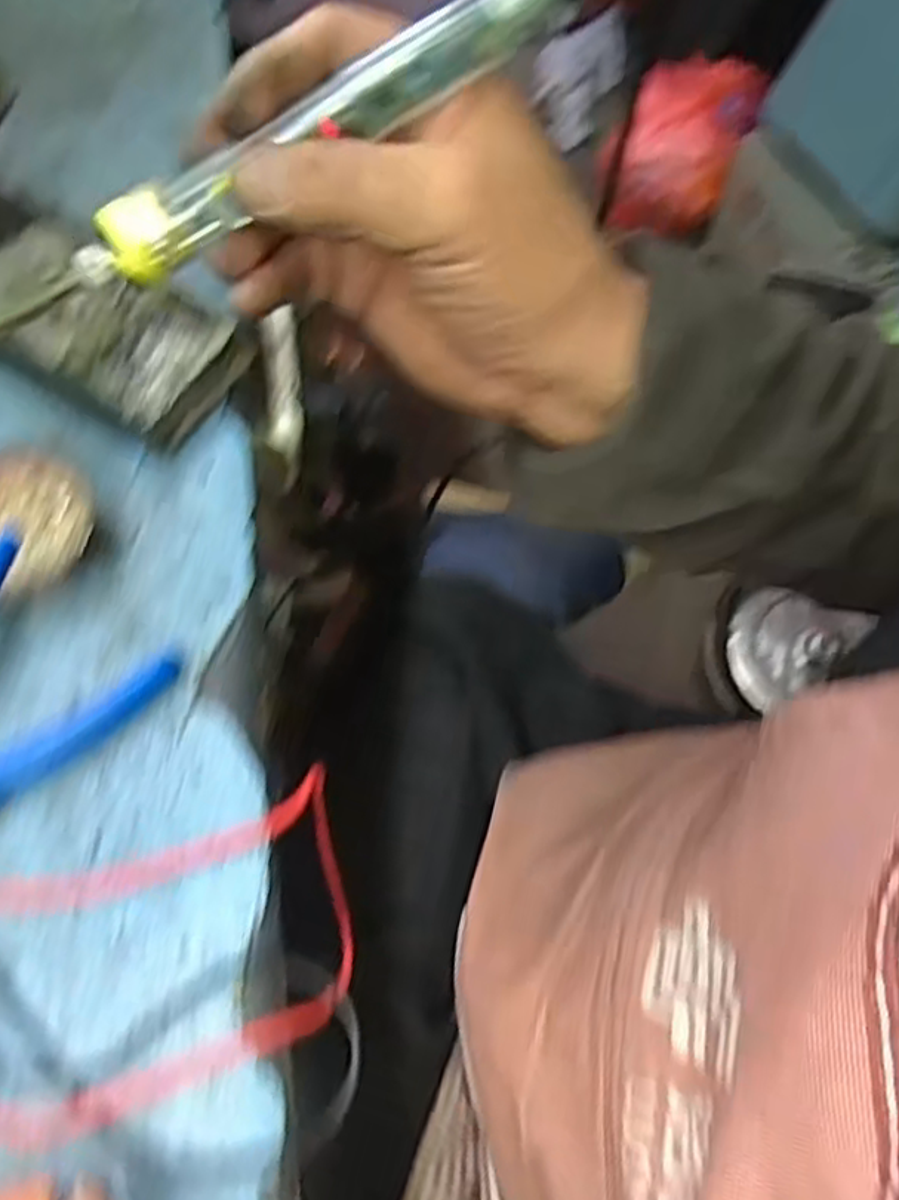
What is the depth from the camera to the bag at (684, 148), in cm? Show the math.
Edge pixels: (714, 59), (638, 230)
True span parallel to the image plane ≈ 30.7 cm
Span in pixels = √((714 − 638)² + (230 − 59)²) = 187 px
Focal length ≈ 920 px
Distance = focal length × true span ÷ span in pixels = 920 × 30.7 ÷ 187 = 151.0 cm
